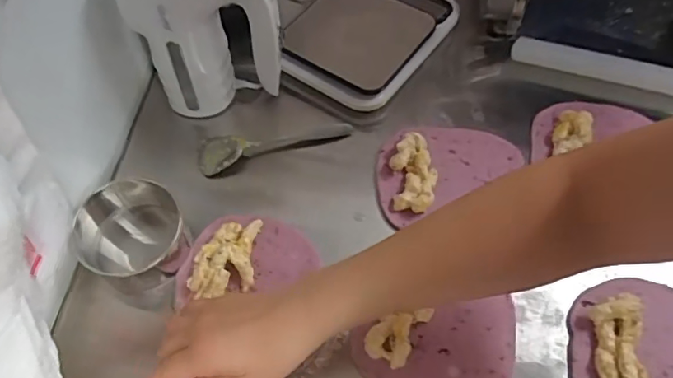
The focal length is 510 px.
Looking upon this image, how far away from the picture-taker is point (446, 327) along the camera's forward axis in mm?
449

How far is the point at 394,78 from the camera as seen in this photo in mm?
569

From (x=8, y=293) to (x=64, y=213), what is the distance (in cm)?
13.4

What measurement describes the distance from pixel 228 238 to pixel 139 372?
0.610ft

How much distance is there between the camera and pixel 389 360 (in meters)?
0.43

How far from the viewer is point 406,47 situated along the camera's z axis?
1.924 feet

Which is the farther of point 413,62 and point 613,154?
point 413,62

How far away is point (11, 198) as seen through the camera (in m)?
0.27

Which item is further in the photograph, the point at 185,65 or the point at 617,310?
the point at 185,65

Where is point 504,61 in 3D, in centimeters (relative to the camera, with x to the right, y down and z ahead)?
(19.4, -14.8, 63.1)

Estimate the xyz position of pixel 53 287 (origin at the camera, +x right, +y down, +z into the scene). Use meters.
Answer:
(-0.241, 0.083, 0.409)

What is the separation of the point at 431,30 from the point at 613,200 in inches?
13.41

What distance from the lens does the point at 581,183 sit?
33.2cm

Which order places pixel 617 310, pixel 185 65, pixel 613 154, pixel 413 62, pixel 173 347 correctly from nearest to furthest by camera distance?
pixel 613 154
pixel 173 347
pixel 617 310
pixel 185 65
pixel 413 62

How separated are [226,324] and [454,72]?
0.43 metres

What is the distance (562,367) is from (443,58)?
14.26 inches

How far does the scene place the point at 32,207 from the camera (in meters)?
0.38

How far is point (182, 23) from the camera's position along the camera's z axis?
0.45 metres

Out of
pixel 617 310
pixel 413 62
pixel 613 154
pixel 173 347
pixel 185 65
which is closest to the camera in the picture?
pixel 613 154

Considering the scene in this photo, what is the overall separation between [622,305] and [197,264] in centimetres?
36.3

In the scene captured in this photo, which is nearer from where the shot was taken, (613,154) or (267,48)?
(613,154)

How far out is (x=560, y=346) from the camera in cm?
44.9

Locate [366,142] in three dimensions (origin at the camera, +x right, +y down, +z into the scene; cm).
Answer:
(4.0, -6.4, 71.7)
